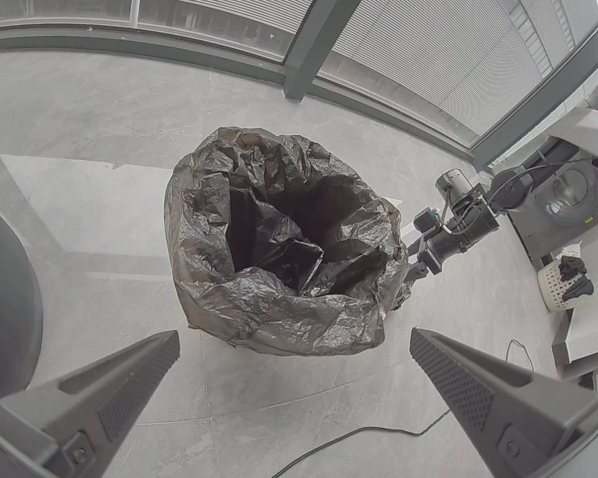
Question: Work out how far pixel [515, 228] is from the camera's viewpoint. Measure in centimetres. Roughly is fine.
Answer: Close to 138 centimetres.

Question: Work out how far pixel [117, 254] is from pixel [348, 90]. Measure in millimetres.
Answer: 1012 millimetres or so.

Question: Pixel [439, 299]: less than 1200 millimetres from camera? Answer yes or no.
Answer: yes

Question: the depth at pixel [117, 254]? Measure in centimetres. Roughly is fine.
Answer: 34 centimetres or so.

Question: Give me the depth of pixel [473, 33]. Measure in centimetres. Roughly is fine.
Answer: About 67 centimetres.

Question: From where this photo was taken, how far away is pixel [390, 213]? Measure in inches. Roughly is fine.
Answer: Somewhere near 11 inches.

